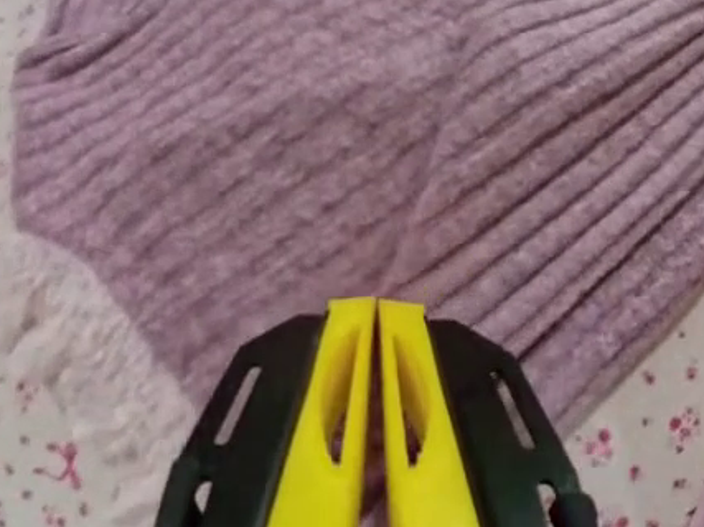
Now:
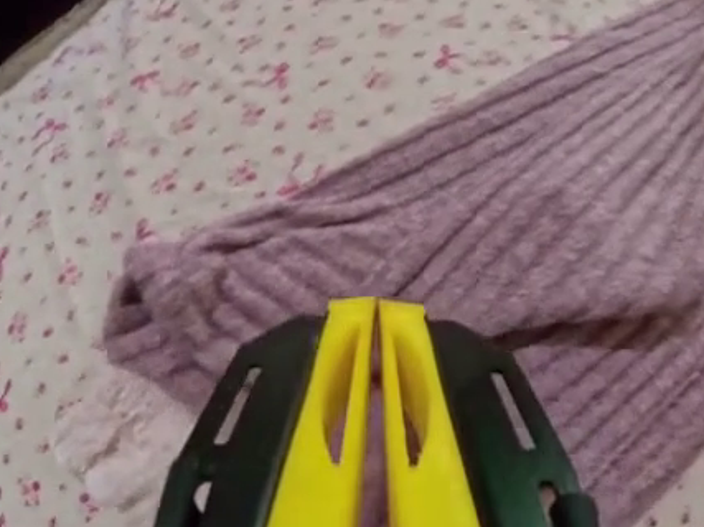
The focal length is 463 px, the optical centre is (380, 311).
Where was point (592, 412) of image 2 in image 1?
[548, 236]
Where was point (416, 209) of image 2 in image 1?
[330, 37]
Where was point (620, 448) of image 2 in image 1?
[592, 277]
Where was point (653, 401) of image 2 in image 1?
[629, 221]
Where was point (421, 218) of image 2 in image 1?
[335, 44]
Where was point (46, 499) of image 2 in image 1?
out of view
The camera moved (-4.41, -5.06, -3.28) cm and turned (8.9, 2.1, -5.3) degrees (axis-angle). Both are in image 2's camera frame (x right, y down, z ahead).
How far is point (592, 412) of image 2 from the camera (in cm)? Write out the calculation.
Same point in image 1: (548, 236)
Lens distortion: too large to triangulate
Depth ≈ 22.5 cm
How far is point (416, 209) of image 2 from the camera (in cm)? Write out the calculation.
Same point in image 1: (330, 37)
Lens distortion: too large to triangulate
Depth ≈ 27.1 cm
